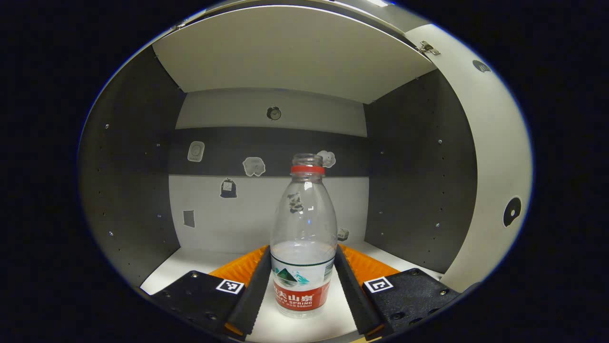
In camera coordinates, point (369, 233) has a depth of 14.1 inches.
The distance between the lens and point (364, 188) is 14.7 inches.
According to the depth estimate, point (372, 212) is 14.1 inches from the camera.
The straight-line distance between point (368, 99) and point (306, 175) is 14.0 inches.
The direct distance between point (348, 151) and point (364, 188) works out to 4.6 inches.
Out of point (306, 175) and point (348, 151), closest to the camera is point (306, 175).
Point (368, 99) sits 13.0 inches from the camera.
